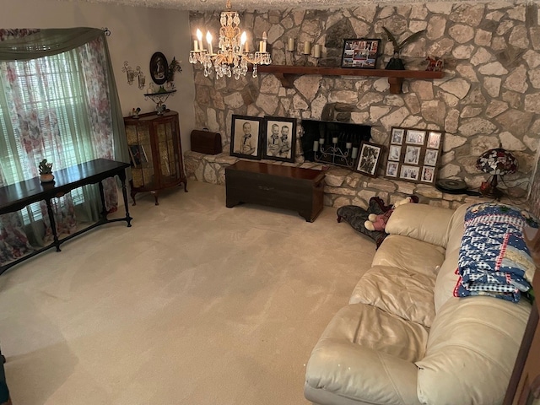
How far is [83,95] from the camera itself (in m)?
3.99

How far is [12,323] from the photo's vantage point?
2.79 metres

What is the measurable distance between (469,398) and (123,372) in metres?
1.86

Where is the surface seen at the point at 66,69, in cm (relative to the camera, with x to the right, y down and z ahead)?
(-193, -126, 378)

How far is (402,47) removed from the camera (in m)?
4.12

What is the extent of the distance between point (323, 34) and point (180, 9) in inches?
71.5

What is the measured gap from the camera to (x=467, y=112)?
4027mm

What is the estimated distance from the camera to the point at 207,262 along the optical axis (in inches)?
140

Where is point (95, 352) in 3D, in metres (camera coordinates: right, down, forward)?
(-1.11, 0.95, 2.53)

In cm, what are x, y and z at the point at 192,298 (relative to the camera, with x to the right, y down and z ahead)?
(-59, 74, 307)

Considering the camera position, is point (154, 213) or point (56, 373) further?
point (154, 213)

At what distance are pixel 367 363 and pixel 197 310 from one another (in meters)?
1.51

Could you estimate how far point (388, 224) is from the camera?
3.22 m

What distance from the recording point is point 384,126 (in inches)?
175

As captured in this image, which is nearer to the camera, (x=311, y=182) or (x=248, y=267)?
(x=248, y=267)

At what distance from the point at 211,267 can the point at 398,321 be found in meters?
1.76

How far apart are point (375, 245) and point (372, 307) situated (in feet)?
5.18

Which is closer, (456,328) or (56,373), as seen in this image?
(456,328)

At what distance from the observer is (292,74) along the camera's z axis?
15.5 ft

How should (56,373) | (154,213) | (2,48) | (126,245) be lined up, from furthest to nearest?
(154,213), (126,245), (2,48), (56,373)

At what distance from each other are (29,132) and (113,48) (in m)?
1.28

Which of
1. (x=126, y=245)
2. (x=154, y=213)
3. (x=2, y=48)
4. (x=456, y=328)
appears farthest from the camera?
(x=154, y=213)

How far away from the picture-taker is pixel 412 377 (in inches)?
65.8
